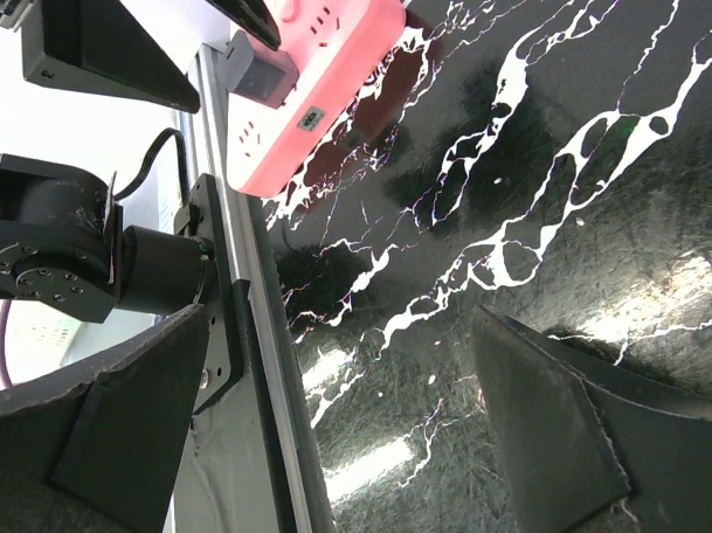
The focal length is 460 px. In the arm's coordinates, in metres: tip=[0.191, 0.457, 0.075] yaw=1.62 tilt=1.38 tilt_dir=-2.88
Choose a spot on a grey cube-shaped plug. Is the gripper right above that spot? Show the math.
Grey cube-shaped plug: pixel (261, 74)
Spot straight below the gripper: (450, 345)
Error right in the image ≈ -0.062 m
Error up in the image ≈ 0.152 m
Image right, in the arm's axes = (cos(yaw), sin(yaw)) = (cos(1.62), sin(1.62)) = (-0.049, 0.999)
Image up, in the arm's axes = (-sin(yaw), cos(yaw)) = (-0.999, -0.049)
Move = error right * image right + error up * image up = -0.062 * (-0.049, 0.999) + 0.152 * (-0.999, -0.049) = (-0.149, -0.069) m
Target = tip + move = (0.191, 0.457) + (-0.149, -0.069) = (0.042, 0.388) m
Length of the move = sqrt((-0.149)^2 + (-0.069)^2) = 0.164 m
Lined up (within 0.02 m)? 0.164 >= 0.02, so no
